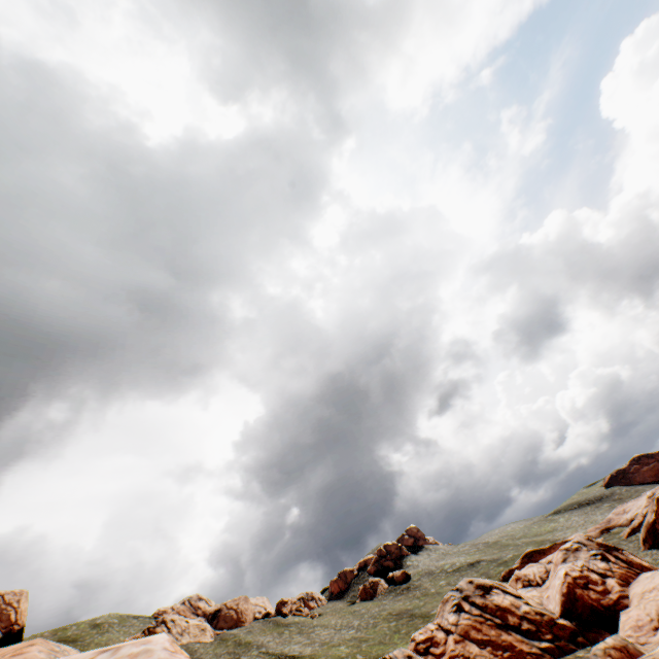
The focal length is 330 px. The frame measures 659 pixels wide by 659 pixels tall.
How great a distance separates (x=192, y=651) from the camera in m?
59.7

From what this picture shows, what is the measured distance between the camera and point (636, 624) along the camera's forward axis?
28828mm

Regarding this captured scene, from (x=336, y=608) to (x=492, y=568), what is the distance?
34.0 meters

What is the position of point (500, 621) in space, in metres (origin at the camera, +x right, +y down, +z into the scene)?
(17.66, 30.07, 33.94)

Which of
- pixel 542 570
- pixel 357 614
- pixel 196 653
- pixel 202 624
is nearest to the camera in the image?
pixel 542 570

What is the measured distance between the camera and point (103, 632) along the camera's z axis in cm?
7175

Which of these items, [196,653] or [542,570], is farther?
[196,653]

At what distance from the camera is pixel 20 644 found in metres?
15.4

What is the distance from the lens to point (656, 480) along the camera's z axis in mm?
77938

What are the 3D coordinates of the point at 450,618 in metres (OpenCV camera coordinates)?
(13.10, 31.28, 35.69)

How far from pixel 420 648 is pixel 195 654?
4783 cm

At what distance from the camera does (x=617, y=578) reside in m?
35.3

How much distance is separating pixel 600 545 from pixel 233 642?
63.4m

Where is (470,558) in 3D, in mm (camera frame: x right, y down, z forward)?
(31326, 51062, 73438)

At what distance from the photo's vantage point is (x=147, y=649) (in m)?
10.9

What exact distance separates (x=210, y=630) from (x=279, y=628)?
1565 centimetres

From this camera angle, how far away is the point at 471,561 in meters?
70.4

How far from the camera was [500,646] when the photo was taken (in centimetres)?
3189

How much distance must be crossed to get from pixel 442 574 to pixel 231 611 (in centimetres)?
4687

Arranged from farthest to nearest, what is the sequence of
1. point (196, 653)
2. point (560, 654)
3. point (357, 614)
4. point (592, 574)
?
1. point (357, 614)
2. point (196, 653)
3. point (592, 574)
4. point (560, 654)

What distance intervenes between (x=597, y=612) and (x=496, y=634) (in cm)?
1039

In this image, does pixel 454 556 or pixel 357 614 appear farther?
pixel 454 556

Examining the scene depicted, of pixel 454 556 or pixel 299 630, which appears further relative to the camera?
pixel 454 556
